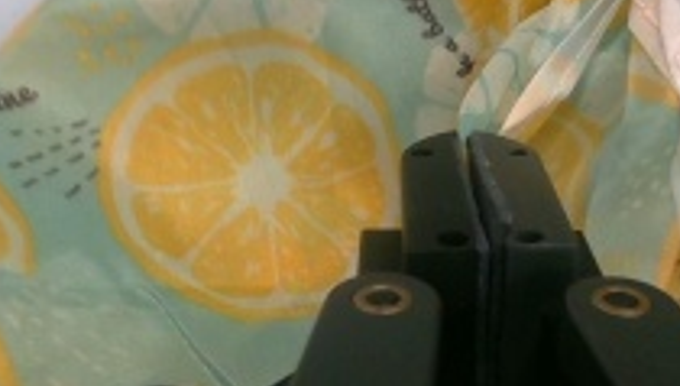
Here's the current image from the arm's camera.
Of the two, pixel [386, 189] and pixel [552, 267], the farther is pixel [386, 189].
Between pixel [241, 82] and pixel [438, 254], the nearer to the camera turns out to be pixel [438, 254].
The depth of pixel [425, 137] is 11.5 cm.
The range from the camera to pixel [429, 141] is 11.4 cm.
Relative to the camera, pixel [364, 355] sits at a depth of 6.8 cm.
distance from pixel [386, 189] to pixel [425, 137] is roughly 1.4 cm
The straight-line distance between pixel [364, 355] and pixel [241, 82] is 6.7 cm.
